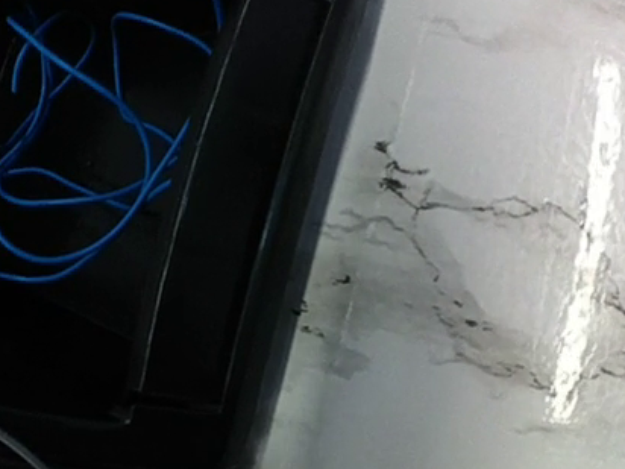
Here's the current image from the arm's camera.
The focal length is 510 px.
1. From the camera, how far is the spot at pixel (463,2)?
13 centimeters
2. Checking: how far is the spot at pixel (433,459) from the spot at pixel (90,41)?
17 centimeters
3. I want to know how far the spot at pixel (90,41) is from the camera.
16 centimeters
4. Range to the spot at pixel (433,459)?
11 centimeters
5. Give the depth of the spot at pixel (428,53) relative to the camera.
13 centimeters
